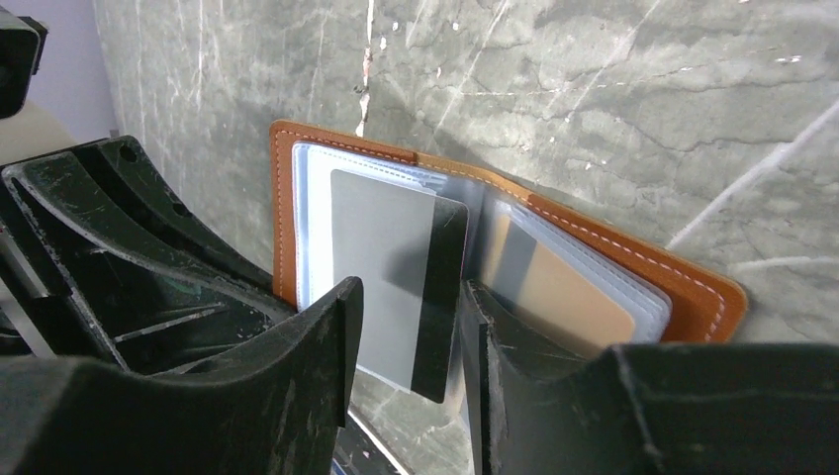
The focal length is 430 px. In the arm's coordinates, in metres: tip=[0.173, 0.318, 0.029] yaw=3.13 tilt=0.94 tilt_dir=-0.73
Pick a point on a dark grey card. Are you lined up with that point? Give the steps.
Dark grey card: at (397, 225)
Where the gripper would land, going straight down: (417, 286)
Error right in the picture ≈ -0.007 m
Error up in the picture ≈ 0.022 m
Picture right, in the arm's axes = (cos(yaw), sin(yaw)) = (cos(3.13), sin(3.13)) = (-1.000, 0.012)
Picture up, in the arm's axes = (-sin(yaw), cos(yaw)) = (-0.012, -1.000)
Move = error right × picture right + error up × picture up = -0.007 × (-1.000, 0.012) + 0.022 × (-0.012, -1.000) = (0.007, -0.022) m
Goal = tip + move = (0.173, 0.318) + (0.007, -0.022) = (0.180, 0.296) m
Length of the move = √(0.007² + (-0.022)²) = 0.023 m
Lined up (within 0.02 m)? 0.023 ≥ 0.02, so no
